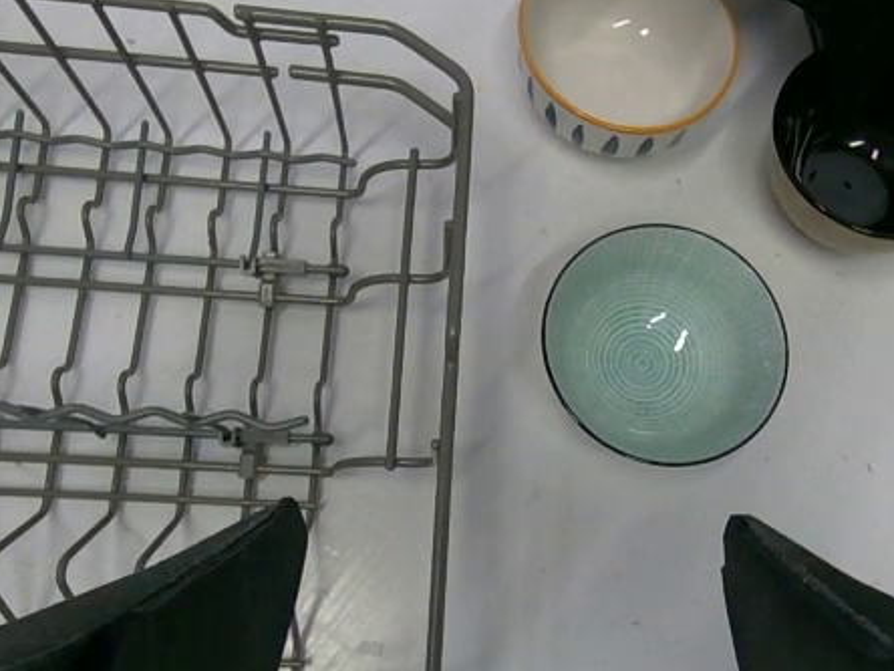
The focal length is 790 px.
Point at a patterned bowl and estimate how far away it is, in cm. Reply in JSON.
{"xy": [629, 37], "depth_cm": 43.9}
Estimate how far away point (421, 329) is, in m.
0.396
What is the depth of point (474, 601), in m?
0.370
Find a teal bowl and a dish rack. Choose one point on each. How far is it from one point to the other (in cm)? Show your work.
Teal bowl: pixel (663, 335), depth ≈ 39.3 cm
Dish rack: pixel (164, 198), depth ≈ 39.1 cm
Offset across the image ≈ 25.8 cm
Depth offset = 39.3 - 39.1 = 0.2 cm
Distance = √(offset across the image² + depth offset²) = √(25.8² + 0.2²) = 25.8 cm
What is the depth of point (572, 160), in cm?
42.9
